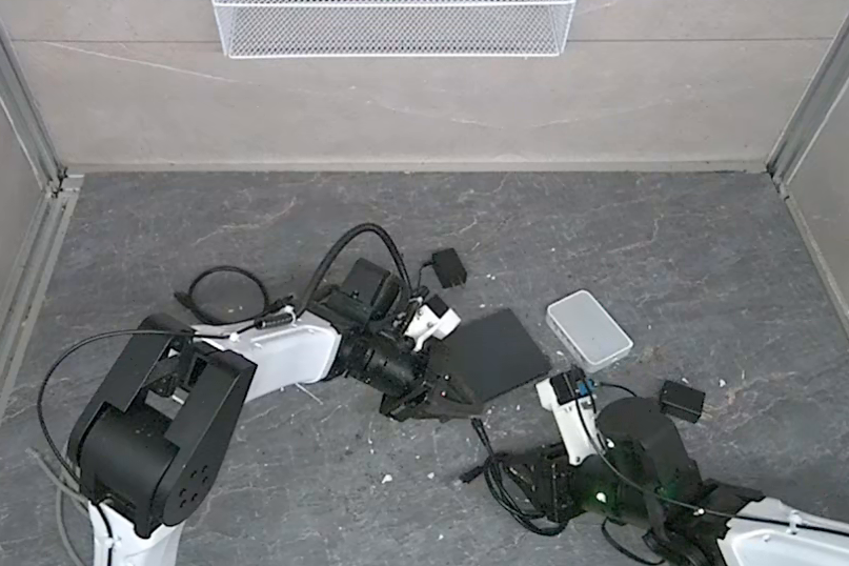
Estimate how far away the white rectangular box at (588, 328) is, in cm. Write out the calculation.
Opposite edges: (560, 296), (615, 360)
Actual size: about 11.0 cm
Size in pixels = sqrt((615 - 560)^2 + (360 - 296)^2) = 84 px
Focal length: about 770 px
Depth = focal length * actual size / size in pixels = 770 * 11.0 / 84 = 100.8 cm
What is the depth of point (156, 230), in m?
1.156
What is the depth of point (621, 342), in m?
1.008
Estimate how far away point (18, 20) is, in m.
1.071
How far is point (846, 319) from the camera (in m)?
1.117
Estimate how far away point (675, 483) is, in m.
0.685
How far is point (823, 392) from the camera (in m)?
0.986
